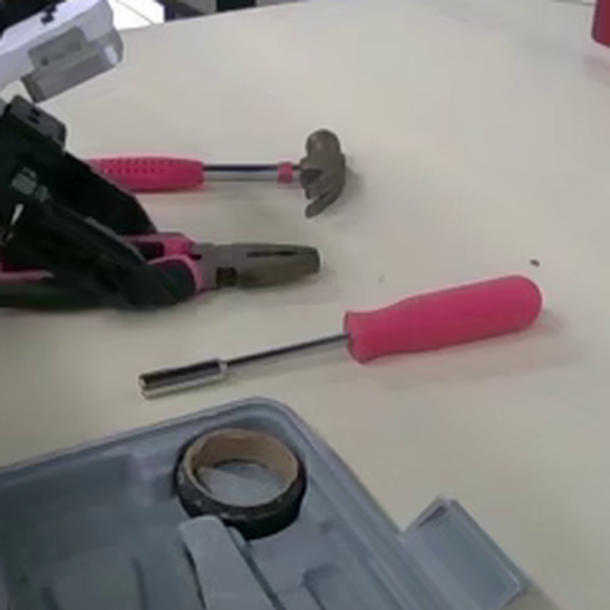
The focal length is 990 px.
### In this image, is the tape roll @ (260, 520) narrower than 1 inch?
No.

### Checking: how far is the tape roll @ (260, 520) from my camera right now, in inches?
Maybe 12.3 inches.

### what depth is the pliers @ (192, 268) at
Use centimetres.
I'd estimate 43.2 centimetres.

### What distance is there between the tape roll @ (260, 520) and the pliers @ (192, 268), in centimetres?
Roughly 14.9 centimetres.

